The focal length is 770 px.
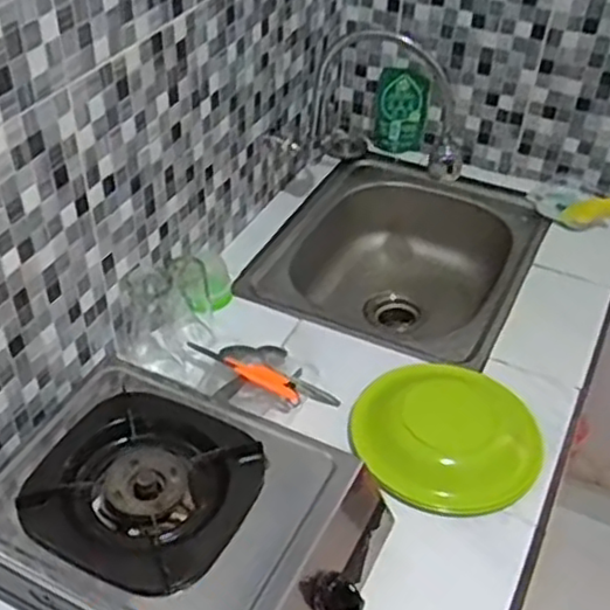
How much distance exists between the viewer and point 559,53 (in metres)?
1.278

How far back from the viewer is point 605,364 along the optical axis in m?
1.625

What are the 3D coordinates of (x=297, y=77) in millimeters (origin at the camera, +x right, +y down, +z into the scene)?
(-14, -365, 1292)

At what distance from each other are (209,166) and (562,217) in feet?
1.960

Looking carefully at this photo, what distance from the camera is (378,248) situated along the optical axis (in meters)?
1.416

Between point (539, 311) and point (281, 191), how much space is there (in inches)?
18.62

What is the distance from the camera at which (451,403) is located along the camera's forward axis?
0.959 m

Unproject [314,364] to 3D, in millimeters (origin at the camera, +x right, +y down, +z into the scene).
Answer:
(13, 83, 1053)

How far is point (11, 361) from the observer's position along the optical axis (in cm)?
84.1

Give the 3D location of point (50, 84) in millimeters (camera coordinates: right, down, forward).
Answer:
(-254, -217, 776)

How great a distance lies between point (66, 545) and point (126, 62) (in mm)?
526

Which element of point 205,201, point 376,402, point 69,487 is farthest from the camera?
point 205,201

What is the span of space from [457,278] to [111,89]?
2.420 feet

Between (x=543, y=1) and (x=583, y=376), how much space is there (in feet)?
1.906

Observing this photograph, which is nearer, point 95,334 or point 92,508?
point 92,508

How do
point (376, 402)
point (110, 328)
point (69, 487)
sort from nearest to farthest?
point (69, 487)
point (376, 402)
point (110, 328)

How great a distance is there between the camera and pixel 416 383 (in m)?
0.949

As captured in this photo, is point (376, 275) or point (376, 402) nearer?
point (376, 402)

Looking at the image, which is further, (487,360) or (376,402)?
(487,360)

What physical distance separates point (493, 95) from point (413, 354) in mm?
524

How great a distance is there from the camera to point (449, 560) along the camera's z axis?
2.781ft

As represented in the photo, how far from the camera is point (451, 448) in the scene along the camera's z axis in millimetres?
921

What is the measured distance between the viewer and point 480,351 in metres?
1.152
